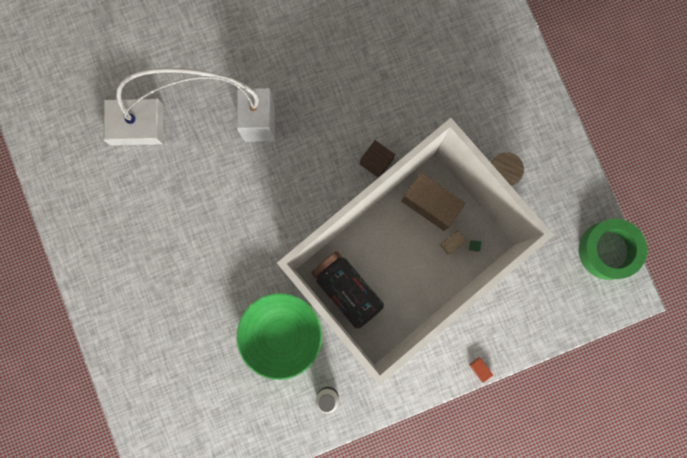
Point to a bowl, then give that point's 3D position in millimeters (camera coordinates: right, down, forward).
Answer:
(279, 336), at (-123, 207, 1389)

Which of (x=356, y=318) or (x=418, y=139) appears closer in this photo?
(x=356, y=318)

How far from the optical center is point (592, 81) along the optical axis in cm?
210.1

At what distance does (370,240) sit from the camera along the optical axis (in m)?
1.410

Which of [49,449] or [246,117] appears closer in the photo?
[246,117]

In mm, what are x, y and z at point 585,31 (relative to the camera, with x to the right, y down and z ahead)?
(709, -579, 2117)

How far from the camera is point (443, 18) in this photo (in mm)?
1461

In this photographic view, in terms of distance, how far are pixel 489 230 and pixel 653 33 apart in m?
1.103

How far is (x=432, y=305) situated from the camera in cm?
139.7

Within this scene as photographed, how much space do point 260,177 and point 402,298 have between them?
14.40 inches

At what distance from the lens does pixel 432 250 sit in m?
1.408

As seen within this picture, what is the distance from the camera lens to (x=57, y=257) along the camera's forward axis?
1.410 meters

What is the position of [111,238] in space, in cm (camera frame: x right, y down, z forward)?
(-45.4, 1.9, 141.3)

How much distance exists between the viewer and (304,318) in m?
1.381

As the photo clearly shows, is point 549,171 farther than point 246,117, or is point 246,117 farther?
point 549,171

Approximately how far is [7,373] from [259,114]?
1204 millimetres

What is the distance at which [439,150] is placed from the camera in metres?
1.380

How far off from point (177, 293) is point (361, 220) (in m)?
0.385

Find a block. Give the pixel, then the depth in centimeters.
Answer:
(481, 369), 136.6 centimeters
